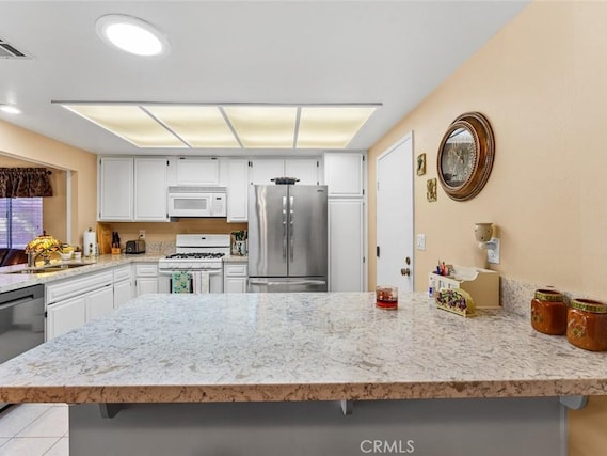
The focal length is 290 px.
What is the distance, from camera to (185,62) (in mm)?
1696

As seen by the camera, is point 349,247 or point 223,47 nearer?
point 223,47

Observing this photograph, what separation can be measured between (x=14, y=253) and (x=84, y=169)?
122 centimetres

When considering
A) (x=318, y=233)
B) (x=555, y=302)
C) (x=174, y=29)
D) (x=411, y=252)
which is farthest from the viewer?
(x=318, y=233)

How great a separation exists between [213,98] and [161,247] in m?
2.76

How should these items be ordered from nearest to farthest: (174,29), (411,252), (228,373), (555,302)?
(228,373)
(555,302)
(174,29)
(411,252)

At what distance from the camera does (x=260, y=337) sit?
999 mm

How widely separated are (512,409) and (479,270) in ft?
2.02

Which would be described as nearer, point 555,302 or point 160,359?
point 160,359

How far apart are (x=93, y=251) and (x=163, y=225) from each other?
916 mm

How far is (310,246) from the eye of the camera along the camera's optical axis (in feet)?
11.4

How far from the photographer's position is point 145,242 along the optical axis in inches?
165

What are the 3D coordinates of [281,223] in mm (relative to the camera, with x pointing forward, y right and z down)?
(3464, -271, -51)

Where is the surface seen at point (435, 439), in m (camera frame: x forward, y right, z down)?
(0.99, 0.43, 0.69)

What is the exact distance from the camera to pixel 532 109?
4.18 ft

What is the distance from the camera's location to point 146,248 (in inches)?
165

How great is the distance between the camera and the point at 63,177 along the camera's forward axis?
379 centimetres

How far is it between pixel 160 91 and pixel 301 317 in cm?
186

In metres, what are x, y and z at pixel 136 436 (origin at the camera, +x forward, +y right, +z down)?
(0.92, -0.54, 0.67)

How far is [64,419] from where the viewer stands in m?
2.00

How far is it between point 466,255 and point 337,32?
1370 mm

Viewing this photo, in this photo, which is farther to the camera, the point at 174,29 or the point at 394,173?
the point at 394,173

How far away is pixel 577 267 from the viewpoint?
107 centimetres
